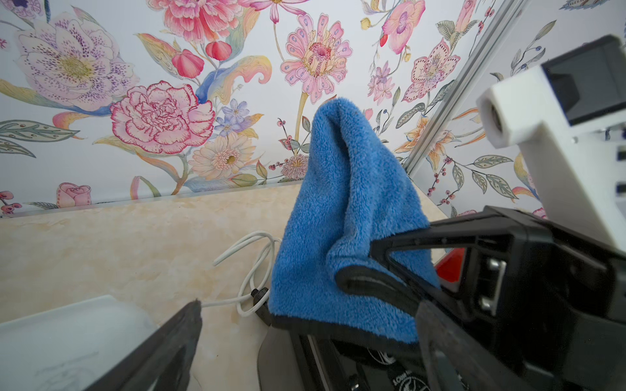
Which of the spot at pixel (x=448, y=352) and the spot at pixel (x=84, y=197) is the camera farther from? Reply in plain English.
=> That's the spot at pixel (x=84, y=197).
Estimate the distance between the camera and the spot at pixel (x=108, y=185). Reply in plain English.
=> Roughly 41.5 centimetres.
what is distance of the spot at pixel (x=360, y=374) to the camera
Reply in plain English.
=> About 12.4 centimetres from the camera.
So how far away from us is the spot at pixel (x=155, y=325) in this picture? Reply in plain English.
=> Somewhere near 12.9 centimetres.
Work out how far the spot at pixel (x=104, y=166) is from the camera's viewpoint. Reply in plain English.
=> Somewhere near 39.2 centimetres.
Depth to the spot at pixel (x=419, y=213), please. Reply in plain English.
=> Close to 14.0 centimetres.
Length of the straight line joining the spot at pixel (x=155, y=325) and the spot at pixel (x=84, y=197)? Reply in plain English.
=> Approximately 43.9 centimetres.
